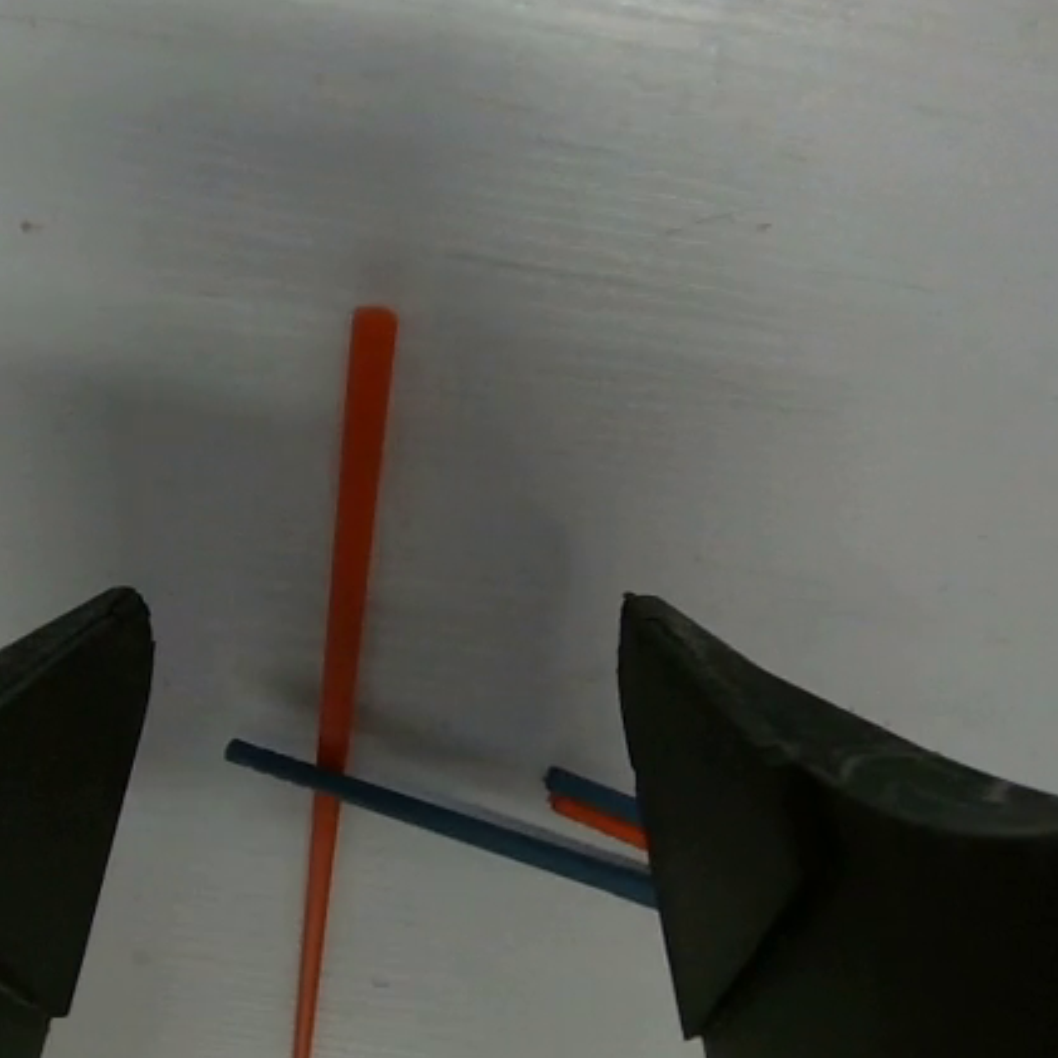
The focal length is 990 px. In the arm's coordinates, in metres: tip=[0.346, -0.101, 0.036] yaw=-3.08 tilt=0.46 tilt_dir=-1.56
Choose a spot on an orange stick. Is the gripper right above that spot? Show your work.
Orange stick: pixel (348, 624)
Where the gripper would land: (383, 539)
Error right in the image: about -0.006 m
Error up in the image: about -0.018 m
Image right, in the arm's axes = (cos(yaw), sin(yaw)) = (cos(-3.08), sin(-3.08)) = (-0.998, -0.062)
Image up, in the arm's axes = (-sin(yaw), cos(yaw)) = (0.062, -0.998)
Move = error right * image right + error up * image up = -0.006 * (-0.998, -0.062) + (-0.018) * (0.062, -0.998) = (0.005, 0.018) m
Goal = tip + move = (0.346, -0.101) + (0.005, 0.018) = (0.351, -0.083) m
Length of the move = sqrt(0.005^2 + 0.018^2) = 0.019 m
Lined up (within 0.02 m)? 0.019 < 0.02, so yes
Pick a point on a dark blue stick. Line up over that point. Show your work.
Dark blue stick: pixel (448, 818)
Where the gripper would land: (383, 539)
Error right in the image: about 0.012 m
Error up in the image: about -0.062 m
Image right, in the arm's axes = (cos(yaw), sin(yaw)) = (cos(-3.08), sin(-3.08)) = (-0.998, -0.062)
Image up, in the arm's axes = (-sin(yaw), cos(yaw)) = (0.062, -0.998)
Move = error right * image right + error up * image up = 0.012 * (-0.998, -0.062) + (-0.062) * (0.062, -0.998) = (-0.016, 0.061) m
Goal = tip + move = (0.346, -0.101) + (-0.016, 0.061) = (0.330, -0.040) m
Length of the move = sqrt((-0.016)^2 + 0.061^2) = 0.063 m
Already lined up (within 0.02 m)? 0.063 >= 0.02, so no
